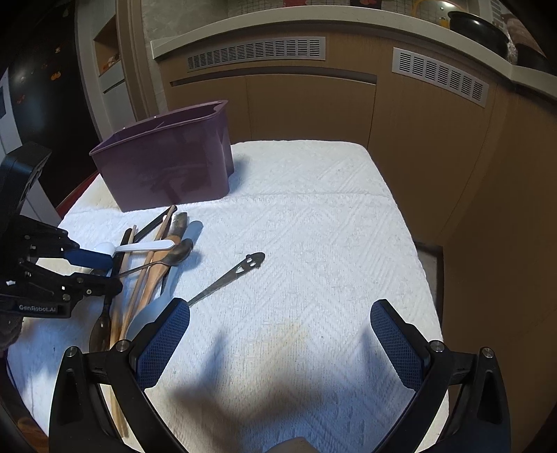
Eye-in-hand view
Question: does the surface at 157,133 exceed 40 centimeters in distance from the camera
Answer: no

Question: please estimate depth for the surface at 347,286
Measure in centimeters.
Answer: 17.3 centimeters

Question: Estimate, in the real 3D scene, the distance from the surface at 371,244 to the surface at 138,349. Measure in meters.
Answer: 0.206 meters

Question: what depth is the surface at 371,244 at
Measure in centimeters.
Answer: 20.1 centimeters

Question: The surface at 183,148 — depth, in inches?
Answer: 7.9 inches

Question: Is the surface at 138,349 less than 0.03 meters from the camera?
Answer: no

